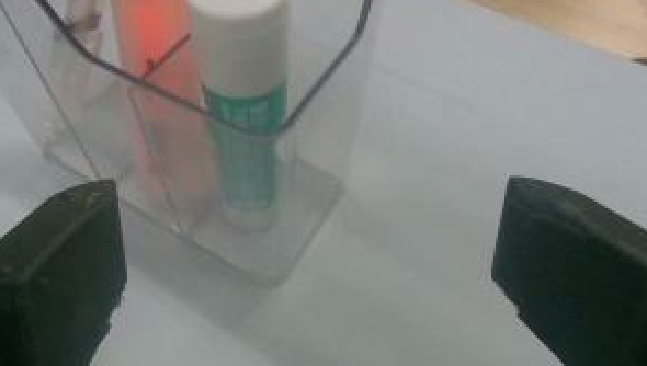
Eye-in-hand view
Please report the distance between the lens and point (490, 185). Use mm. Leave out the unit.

215

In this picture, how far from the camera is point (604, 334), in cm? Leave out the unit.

7.7

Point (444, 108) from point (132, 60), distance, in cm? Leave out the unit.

14.8

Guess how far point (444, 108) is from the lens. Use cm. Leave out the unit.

23.8

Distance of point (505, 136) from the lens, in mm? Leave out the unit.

231

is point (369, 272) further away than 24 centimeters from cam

no

